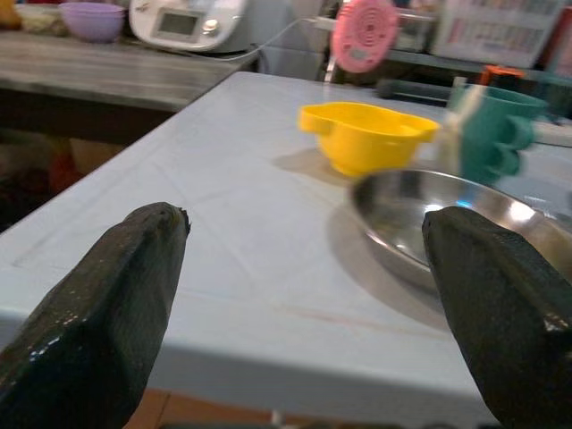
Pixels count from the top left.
What's the distance from my viewpoint to the plate at [393, 214]? Round it. Reply in plain English. I'd estimate 29cm.
I'm wondering how far the plate at [393, 214] is from point [377, 410]. Round it. Reply in plain English. Best guess: 16cm.
Quick one: depth of point [509, 300]? Round it. Reply in plain English. Around 7cm.
Depth to point [112, 281], please. Round it. Reply in plain English. Maybe 6cm.
In terms of depth, which comes first from the camera: point [377, 410] or point [202, 257]? Reply in plain English. Pretty sure it's point [377, 410].
